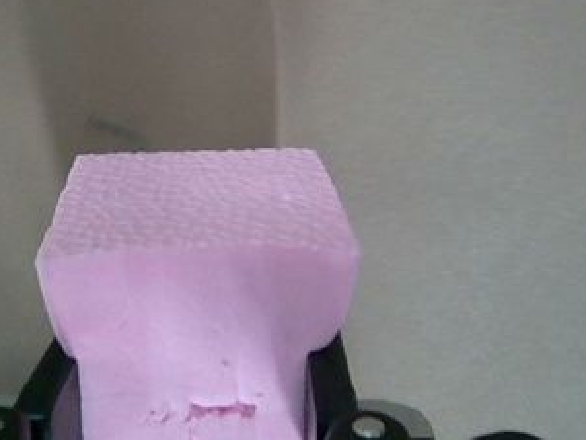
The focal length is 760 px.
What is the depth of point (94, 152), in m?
0.234
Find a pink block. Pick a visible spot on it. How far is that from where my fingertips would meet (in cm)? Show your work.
Where the fingertips would meet: at (198, 392), depth ≈ 16.4 cm
Pink block: at (197, 269), depth ≈ 13.7 cm
Forward = object depth - fingertip depth = 13.7 - 16.4 = -2.7 cm
Right of the fingertips ≈ 0.2 cm
Down from the fingertips ≈ -3.3 cm
Distance = √(forward² + right² + down²) = √((-2.7)² + 0.2² + (-3.3)²) = 4.3 cm
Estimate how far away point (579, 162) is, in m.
0.226
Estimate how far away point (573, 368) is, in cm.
24.5
